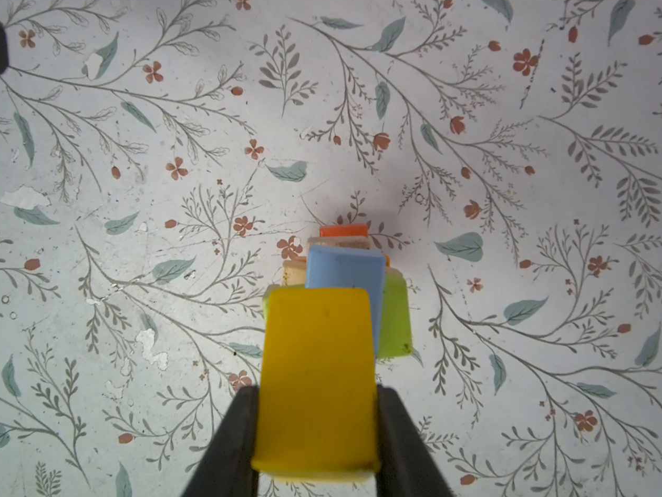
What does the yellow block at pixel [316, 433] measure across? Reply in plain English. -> Looks like 1.2 in.
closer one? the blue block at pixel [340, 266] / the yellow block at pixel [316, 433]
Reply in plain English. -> The yellow block, I think.
